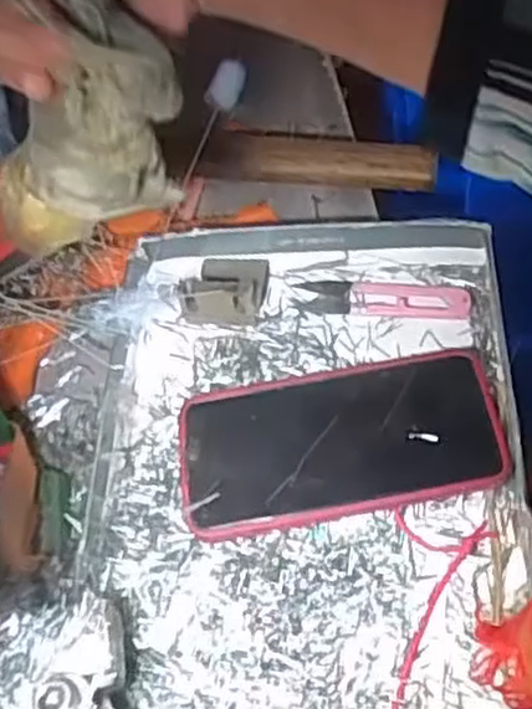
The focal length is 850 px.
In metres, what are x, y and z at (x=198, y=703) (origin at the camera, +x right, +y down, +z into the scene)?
(-0.027, 0.150, 0.389)

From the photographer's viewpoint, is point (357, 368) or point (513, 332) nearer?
point (357, 368)

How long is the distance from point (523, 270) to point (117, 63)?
706 mm

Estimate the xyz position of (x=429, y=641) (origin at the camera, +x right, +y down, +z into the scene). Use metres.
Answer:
(0.076, 0.130, 0.394)

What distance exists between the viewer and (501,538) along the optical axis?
1.355ft

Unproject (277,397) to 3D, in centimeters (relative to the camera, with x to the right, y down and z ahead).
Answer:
(0.7, 2.2, 44.9)

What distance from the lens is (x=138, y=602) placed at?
0.404m

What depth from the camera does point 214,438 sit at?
1.450ft

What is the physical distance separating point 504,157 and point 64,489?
0.278m

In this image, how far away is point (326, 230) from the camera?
49.0 cm

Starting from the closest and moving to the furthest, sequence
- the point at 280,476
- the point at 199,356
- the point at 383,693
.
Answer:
the point at 383,693 < the point at 280,476 < the point at 199,356

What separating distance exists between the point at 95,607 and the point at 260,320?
195mm

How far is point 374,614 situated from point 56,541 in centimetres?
15.8

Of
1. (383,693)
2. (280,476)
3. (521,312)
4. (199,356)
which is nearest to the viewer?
(383,693)

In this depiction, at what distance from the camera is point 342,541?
42.1 cm

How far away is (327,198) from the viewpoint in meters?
0.538

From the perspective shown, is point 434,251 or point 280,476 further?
point 434,251

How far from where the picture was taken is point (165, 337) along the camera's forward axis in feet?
1.645

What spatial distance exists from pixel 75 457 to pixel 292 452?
0.398 ft

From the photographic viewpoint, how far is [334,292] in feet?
1.630

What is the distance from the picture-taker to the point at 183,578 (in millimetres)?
410

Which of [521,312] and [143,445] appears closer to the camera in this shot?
[143,445]

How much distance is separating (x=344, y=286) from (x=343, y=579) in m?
0.171
